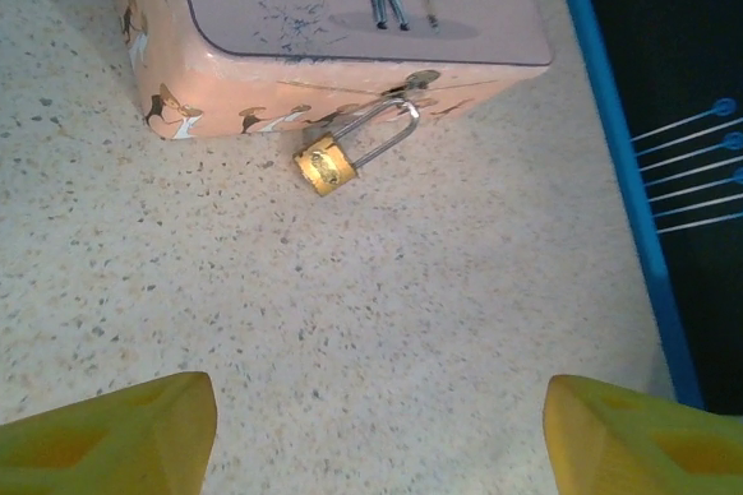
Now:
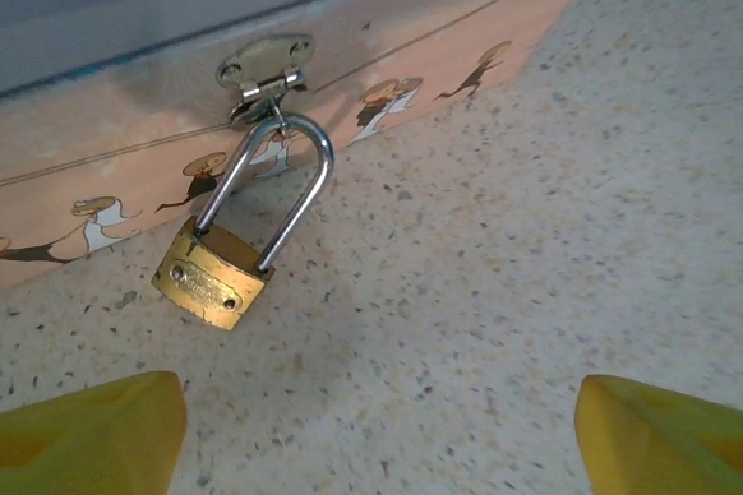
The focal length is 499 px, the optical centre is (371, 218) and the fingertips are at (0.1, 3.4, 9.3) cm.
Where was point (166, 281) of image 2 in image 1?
[306, 159]
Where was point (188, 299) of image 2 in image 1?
[313, 171]
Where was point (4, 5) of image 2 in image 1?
[354, 21]
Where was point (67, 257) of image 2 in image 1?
[249, 130]
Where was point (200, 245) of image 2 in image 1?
[336, 146]
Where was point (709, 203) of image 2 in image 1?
[526, 209]
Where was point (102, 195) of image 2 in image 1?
[310, 105]
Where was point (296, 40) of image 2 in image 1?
[436, 74]
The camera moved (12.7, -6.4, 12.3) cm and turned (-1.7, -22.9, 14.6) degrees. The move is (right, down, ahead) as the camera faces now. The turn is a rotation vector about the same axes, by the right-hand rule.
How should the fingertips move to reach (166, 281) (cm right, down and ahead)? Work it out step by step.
Same point in image 1: (306, 159)
Lens distortion: small
Without the rotation = (306, 159) rotated by (1.7, 22.9, -14.6) degrees = (492, 135)
Disparity in x = 492 - 166 = 326 px
Pixels from centre = 492 - 371 = 121 px
Depth = (focal length · move right - pixels from centre · move ahead) / disparity = (499 · 12.7 - 121 · 12.3) / 326 = (6337.3 - 1488.3) / 326 = 4849 / 326 = 14.9 cm
Right of the camera = (x - centre x) · depth / focal length = (166 - 371) · 14.9 / 499 = -6.1 cm
Down from the camera = (y - centre y) · depth / focal length = (281 - 218) · 14.9 / 499 = 1.9 cm
Offset = (right, down, depth) - fingertips = (-6.1, 1.9, 14.9) - (0.1, 3.4, 9.3) = (-6.2, -1.5, 5.6) cm
Would closing now pinch that exact spot? no
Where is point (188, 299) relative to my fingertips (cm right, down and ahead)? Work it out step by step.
Same point in image 1: (313, 171)
Lens distortion: small
Without the rotation = (313, 171) rotated by (1.7, 22.9, -14.6) degrees = (502, 145)
Disparity in x = 502 - 188 = 314 px
Pixels from centre = 502 - 371 = 131 px
Depth = (focal length · move right - pixels from centre · move ahead) / disparity = (499 · 12.7 - 131 · 12.3) / 314 = (6337.3 - 1611.3) / 314 = 4726 / 314 = 15.1 cm
Right of the camera = (x - centre x) · depth / focal length = (188 - 371) · 15.1 / 499 = -5.5 cm
Down from the camera = (y - centre y) · depth / focal length = (299 - 218) · 15.1 / 499 = 2.5 cm
Offset = (right, down, depth) - fingertips = (-5.5, 2.5, 15.1) - (0.1, 3.4, 9.3) = (-5.6, -0.9, 5.8) cm
Would closing now pinch that exact spot? no
